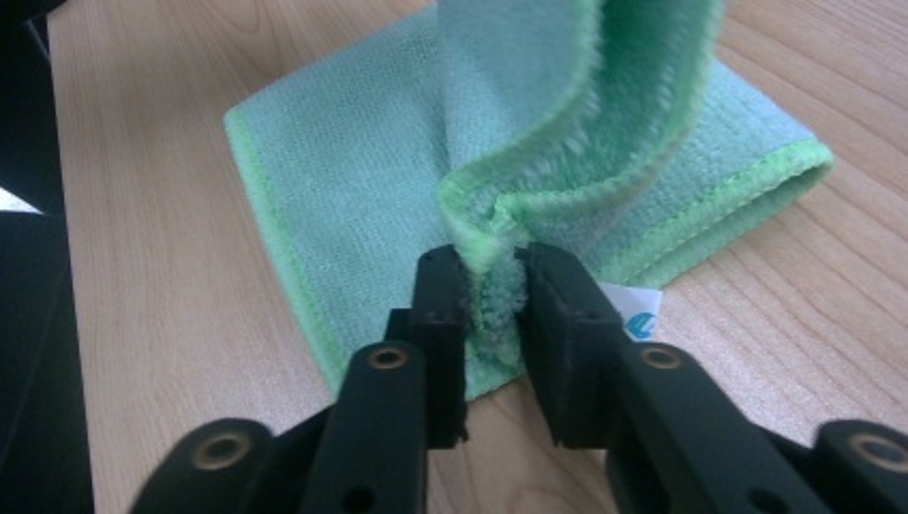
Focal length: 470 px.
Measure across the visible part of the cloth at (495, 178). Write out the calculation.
Physical span ≈ 13.1 cm
Endpoints: (283, 285), (722, 65)
Span in the image = √((722 − 283)² + (285 − 65)²) = 491 px
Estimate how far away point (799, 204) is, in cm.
11.3
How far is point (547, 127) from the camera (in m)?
0.106
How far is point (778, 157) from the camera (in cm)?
10.3
